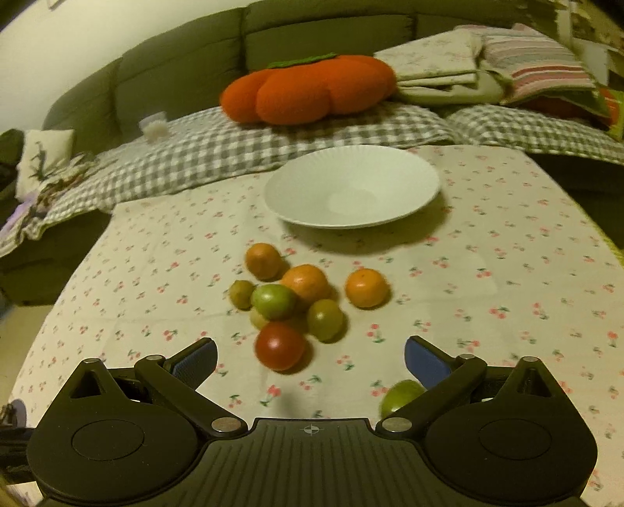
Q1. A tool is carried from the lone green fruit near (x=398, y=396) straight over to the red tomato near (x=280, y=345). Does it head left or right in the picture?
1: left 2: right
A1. 1

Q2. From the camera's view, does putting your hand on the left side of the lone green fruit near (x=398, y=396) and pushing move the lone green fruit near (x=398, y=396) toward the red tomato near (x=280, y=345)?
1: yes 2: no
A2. 2

